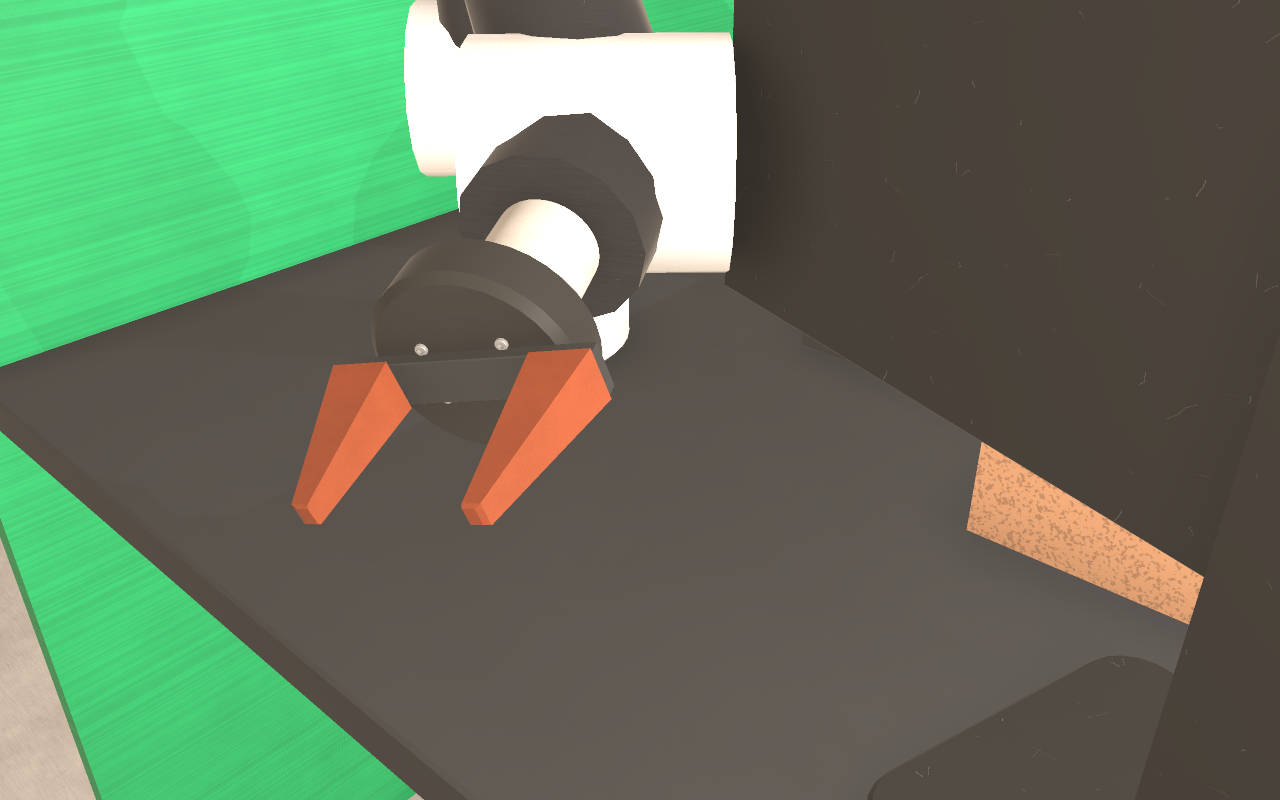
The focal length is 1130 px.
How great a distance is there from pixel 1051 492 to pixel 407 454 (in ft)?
1.184

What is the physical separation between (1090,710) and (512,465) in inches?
11.17

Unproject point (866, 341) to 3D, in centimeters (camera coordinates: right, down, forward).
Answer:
(9.6, -2.5, 48.0)

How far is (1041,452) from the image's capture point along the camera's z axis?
0.411 metres

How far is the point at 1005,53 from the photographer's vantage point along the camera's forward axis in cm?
37.6

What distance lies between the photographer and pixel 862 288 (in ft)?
1.551

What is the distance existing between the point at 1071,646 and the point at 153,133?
2.225 ft

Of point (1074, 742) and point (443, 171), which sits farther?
point (443, 171)

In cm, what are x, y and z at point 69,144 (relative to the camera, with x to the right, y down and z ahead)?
(-38.2, -17.1, 75.6)

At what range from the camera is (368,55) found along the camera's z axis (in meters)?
0.903

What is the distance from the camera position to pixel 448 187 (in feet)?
3.314

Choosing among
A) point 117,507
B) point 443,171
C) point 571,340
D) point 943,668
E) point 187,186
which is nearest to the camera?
point 571,340

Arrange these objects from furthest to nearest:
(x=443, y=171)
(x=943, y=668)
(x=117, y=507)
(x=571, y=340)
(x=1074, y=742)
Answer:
(x=443, y=171) → (x=117, y=507) → (x=943, y=668) → (x=1074, y=742) → (x=571, y=340)

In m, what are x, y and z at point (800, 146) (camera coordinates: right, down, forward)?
(0.069, -0.108, 0.483)

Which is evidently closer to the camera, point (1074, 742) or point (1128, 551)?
point (1074, 742)

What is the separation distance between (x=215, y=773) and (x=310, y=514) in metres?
0.784

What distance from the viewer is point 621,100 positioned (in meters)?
0.470

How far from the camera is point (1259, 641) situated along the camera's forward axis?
323 mm

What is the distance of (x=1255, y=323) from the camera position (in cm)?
32.6

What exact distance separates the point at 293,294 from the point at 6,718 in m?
0.853

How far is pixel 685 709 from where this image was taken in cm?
49.4

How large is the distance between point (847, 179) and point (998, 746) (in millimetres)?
240
